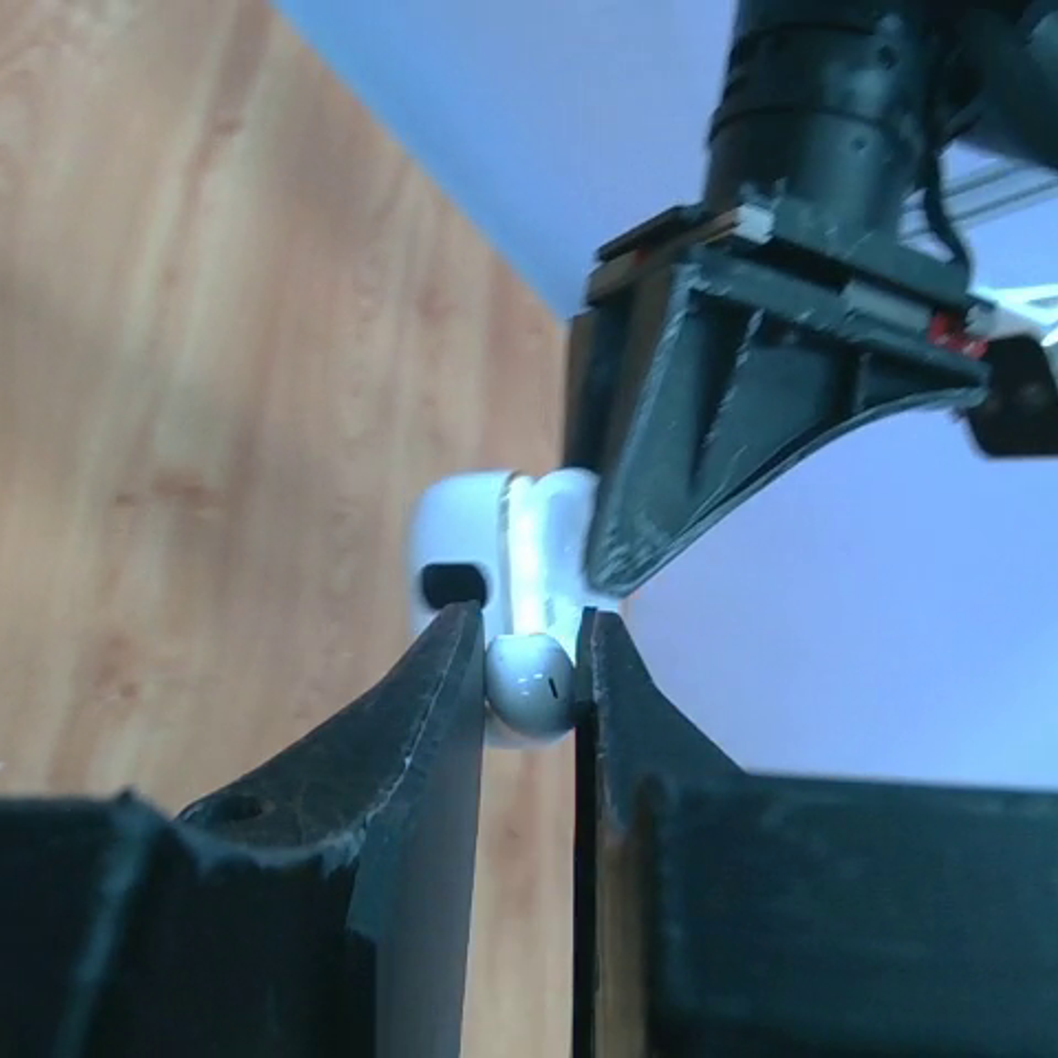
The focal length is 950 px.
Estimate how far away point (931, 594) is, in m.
0.66
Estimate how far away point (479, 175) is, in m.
0.75
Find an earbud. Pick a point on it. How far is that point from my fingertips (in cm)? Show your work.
Where the fingertips would meet: pixel (516, 638), depth ≈ 14.9 cm
Earbud: pixel (527, 662), depth ≈ 14.6 cm
Forward = object depth − fingertip depth = 14.6 − 14.9 = -0.3 cm
Right of the fingertips ≈ 0.2 cm
Down from the fingertips ≈ 0.3 cm
Total distance = √(forward² + right² + down²) = √((-0.3)² + 0.2² + 0.3²) = 0.5 cm
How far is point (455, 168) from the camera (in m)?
0.75
